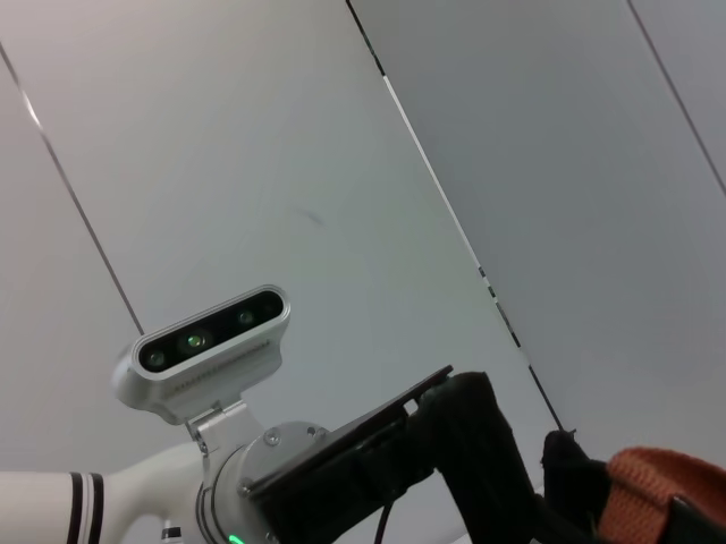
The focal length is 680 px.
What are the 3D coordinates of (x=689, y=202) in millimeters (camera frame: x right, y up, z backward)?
(284, 64, -618)

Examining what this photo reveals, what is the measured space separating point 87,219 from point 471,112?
47.9 centimetres

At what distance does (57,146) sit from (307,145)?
0.993 feet

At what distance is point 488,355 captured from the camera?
94.3cm

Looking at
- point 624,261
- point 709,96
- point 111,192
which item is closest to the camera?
point 709,96

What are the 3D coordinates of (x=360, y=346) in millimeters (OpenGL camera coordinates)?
(-14, -95, -898)

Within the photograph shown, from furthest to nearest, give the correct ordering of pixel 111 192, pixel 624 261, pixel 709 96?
pixel 111 192
pixel 624 261
pixel 709 96

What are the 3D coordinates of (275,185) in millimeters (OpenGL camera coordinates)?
(-124, 115, -891)

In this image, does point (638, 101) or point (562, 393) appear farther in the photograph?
point (562, 393)

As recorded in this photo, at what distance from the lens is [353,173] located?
92.1 centimetres

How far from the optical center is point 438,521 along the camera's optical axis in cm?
90.0

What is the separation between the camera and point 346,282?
2.960ft

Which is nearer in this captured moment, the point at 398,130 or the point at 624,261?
the point at 624,261

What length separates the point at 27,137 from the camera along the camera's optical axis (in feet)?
2.692

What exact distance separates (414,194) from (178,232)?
0.316 metres

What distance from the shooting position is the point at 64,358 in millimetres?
805

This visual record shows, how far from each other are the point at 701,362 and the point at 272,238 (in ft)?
1.677

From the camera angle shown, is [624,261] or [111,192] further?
[111,192]

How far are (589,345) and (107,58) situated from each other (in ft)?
2.243

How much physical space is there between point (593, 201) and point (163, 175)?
51.0 centimetres

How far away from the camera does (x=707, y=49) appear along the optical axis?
0.543 metres

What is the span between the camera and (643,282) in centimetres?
70.5

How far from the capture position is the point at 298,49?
0.921m
